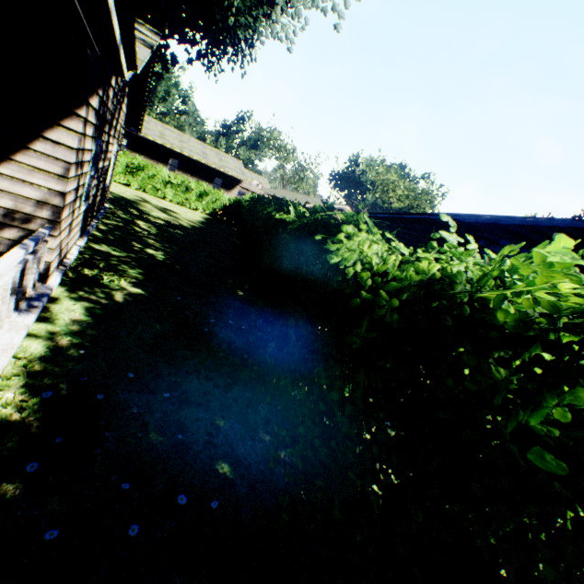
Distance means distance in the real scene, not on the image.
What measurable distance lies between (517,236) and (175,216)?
17.1 meters

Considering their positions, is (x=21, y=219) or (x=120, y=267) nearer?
(x=21, y=219)

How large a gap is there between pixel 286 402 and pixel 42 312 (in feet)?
13.4

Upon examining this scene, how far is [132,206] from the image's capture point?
1573 cm

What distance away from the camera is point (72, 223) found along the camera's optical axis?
5.82m

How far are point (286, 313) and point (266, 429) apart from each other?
1.61m

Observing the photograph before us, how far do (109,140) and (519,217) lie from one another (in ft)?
37.5

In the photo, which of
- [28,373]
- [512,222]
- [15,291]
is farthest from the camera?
[512,222]

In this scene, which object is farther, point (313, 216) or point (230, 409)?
point (313, 216)

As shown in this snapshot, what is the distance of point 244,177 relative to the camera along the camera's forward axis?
35183 mm

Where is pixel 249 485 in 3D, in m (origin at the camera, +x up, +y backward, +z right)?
(-2.07, -3.14, -0.46)

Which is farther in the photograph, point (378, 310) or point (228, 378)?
point (228, 378)

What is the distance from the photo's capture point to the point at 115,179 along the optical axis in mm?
22065

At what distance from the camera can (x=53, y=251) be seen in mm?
4799

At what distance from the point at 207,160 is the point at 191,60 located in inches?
491

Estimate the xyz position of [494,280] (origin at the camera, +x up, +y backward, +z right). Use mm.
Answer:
(66, -1705, 1173)

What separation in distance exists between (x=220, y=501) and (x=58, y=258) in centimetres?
505

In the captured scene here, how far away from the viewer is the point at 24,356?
3.59m

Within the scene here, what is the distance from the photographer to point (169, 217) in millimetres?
17011

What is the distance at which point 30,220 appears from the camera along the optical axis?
4530 millimetres

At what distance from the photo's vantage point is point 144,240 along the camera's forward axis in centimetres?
1045

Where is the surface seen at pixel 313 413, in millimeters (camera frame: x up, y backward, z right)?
(-1084, -2634, 194)

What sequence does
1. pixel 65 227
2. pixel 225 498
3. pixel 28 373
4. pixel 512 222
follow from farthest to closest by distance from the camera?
pixel 512 222 → pixel 65 227 → pixel 28 373 → pixel 225 498
